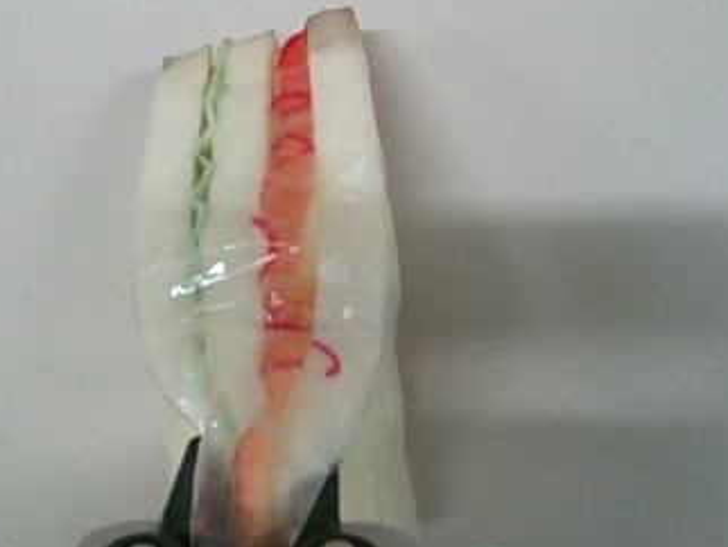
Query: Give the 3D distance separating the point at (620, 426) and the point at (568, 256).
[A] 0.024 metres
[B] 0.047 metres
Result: B
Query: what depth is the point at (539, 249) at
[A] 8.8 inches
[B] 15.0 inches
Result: A
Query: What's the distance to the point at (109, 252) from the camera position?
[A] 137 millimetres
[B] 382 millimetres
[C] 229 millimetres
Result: C
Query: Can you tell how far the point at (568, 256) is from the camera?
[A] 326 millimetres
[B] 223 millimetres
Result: B
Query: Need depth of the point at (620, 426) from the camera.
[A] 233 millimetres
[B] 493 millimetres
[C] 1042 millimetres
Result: A
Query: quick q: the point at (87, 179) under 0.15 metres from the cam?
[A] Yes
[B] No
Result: B
